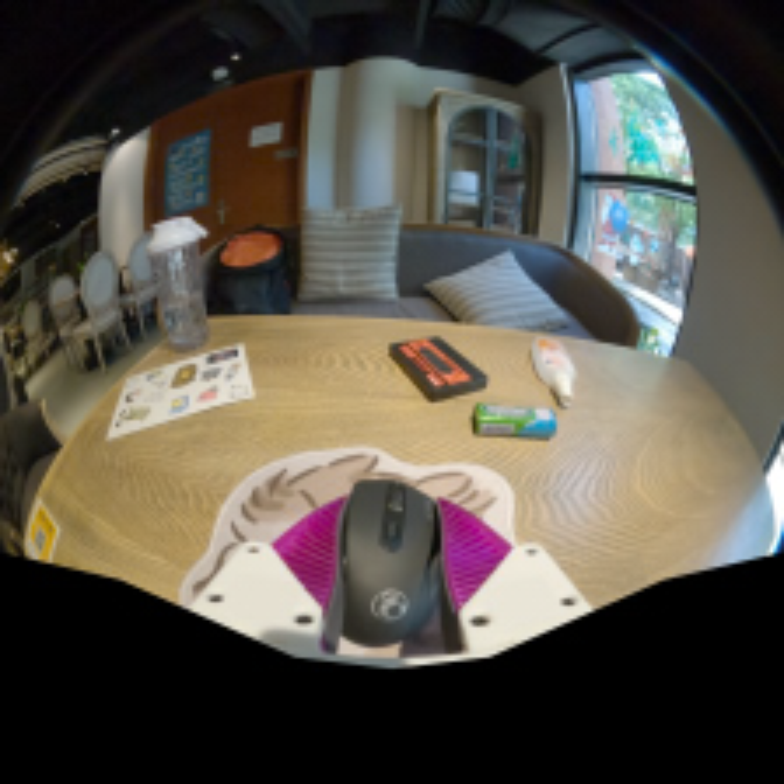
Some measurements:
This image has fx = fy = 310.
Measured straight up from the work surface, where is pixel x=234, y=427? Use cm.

around 0.0 cm

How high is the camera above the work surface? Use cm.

around 20.1 cm

